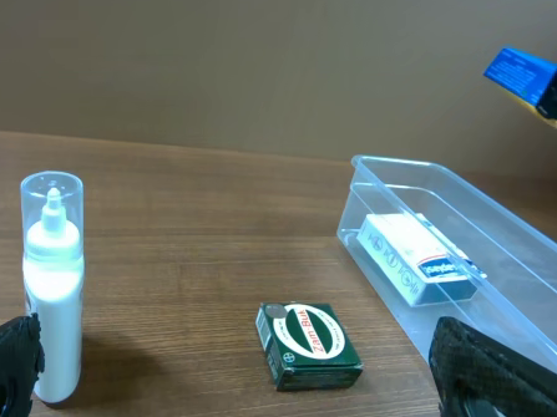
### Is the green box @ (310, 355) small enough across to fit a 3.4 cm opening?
no

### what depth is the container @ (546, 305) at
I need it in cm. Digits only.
36.3

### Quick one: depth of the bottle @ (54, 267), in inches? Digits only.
7.9

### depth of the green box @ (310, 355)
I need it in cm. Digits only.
28.6

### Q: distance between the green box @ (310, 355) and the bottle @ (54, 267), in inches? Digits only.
7.2

